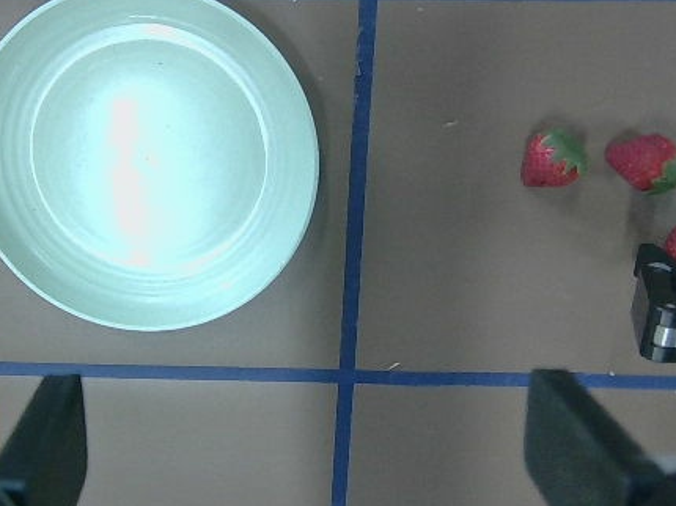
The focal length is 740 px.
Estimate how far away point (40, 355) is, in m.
0.47
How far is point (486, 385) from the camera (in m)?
0.47
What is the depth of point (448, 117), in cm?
41.7
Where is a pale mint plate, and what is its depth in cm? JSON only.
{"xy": [142, 151], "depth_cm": 42.3}
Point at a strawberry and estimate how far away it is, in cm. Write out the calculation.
Pixel: (650, 162)
Endpoints: (629, 181), (666, 138)
Size in the image = √((666 - 629)² + (181 - 138)²) = 57 px
Real size ≈ 2.9 cm
Depth = focal length · real size / size in the image = 740 · 2.9 / 57 = 37.6 cm
